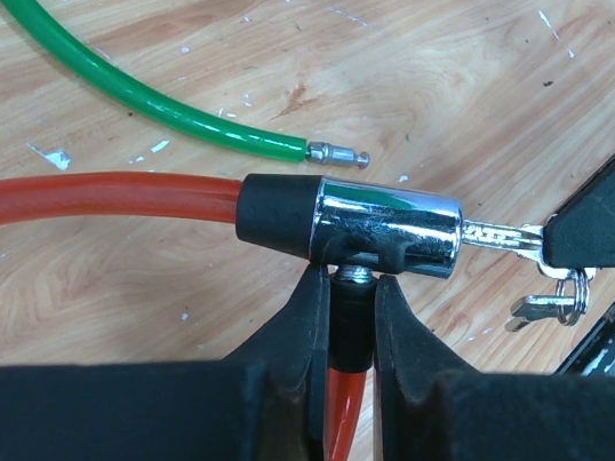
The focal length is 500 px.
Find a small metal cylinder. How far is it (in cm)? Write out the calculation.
Location: (383, 229)
Edges: (313, 219), (460, 241)
Size in pixels = √((460 - 313)² + (241 - 219)²) = 149 px
Physical size ≈ 3.8 cm
Distance from the camera = focal length · physical size / size in pixels = 500 · 3.8 / 149 = 12.8 cm
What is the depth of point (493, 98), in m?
0.317
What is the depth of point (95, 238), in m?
0.204
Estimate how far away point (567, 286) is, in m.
0.290
